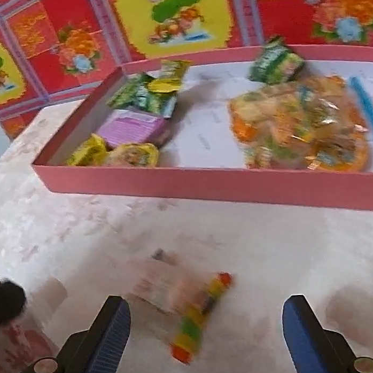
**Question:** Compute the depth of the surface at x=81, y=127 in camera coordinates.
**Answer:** approximately 0.310 m

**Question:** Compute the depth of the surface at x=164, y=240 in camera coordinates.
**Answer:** approximately 0.199 m

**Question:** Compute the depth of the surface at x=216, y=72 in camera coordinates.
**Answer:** approximately 0.326 m

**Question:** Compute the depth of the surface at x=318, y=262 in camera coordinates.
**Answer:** approximately 0.158 m

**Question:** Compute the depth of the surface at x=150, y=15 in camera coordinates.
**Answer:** approximately 0.303 m

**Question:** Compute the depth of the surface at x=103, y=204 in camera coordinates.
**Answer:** approximately 0.240 m

